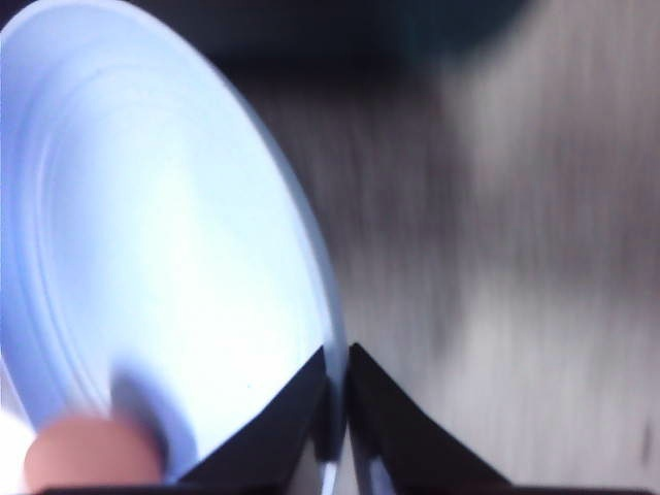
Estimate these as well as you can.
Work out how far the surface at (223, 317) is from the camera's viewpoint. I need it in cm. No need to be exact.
15
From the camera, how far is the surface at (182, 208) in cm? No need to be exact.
15
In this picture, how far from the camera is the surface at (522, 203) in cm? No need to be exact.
13
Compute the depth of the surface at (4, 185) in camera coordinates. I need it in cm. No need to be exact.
19
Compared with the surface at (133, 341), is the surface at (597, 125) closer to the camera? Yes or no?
yes
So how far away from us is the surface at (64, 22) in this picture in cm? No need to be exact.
14
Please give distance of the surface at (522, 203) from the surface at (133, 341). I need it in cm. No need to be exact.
14
